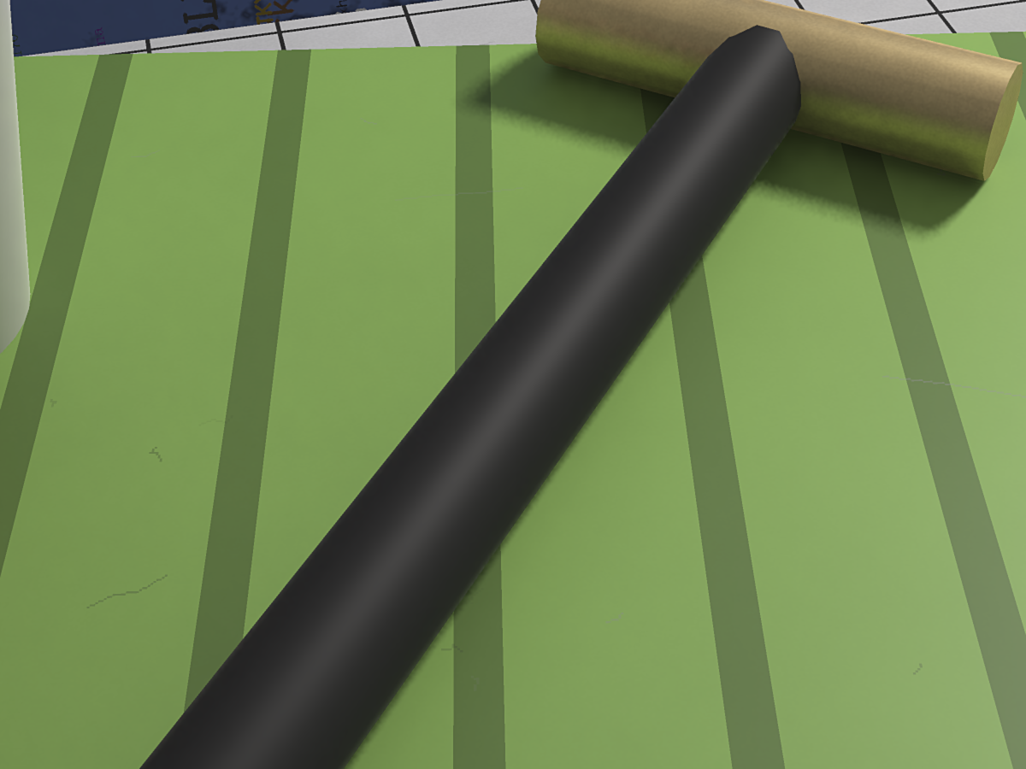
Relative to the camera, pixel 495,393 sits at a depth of 30.9cm.
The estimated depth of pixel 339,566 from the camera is 28.0cm.
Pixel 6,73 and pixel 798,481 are 16.6cm apart.
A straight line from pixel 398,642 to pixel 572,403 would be 6.2cm long.
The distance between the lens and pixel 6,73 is 32.4cm.
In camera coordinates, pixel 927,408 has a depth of 34.1cm.
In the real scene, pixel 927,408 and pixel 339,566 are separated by 12.7cm, point to point.
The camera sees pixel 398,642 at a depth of 27.7cm.
